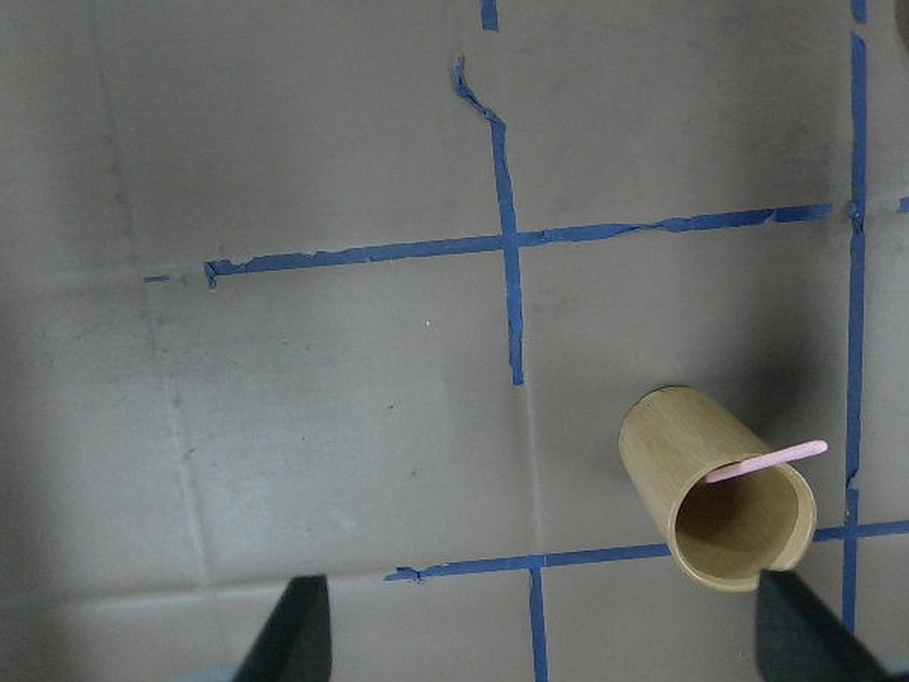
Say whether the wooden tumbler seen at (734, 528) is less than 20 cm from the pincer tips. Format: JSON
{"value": false}
